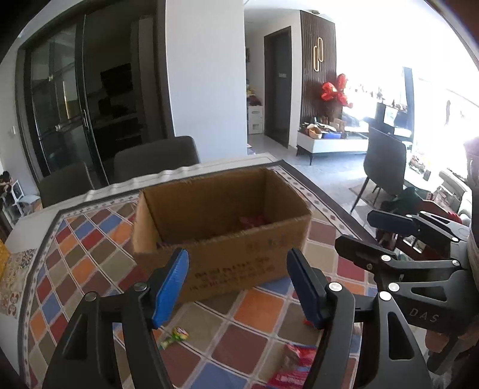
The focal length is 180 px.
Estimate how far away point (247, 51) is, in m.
3.029
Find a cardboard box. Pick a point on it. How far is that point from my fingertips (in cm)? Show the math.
Where the fingertips would meet: at (237, 251), depth ≈ 13.1 cm
Cardboard box: at (195, 215), depth ≈ 34.3 cm
Ahead = object depth − fingertip depth = 34.3 − 13.1 = 21.2 cm
Right of the fingertips ≈ -8.0 cm
Down from the fingertips ≈ -1.2 cm
Distance = √(ahead² + right² + down²) = √(21.2² + (-8.0)² + (-1.2)²) = 22.7 cm
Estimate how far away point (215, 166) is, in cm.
69.9
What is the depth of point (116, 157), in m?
0.624
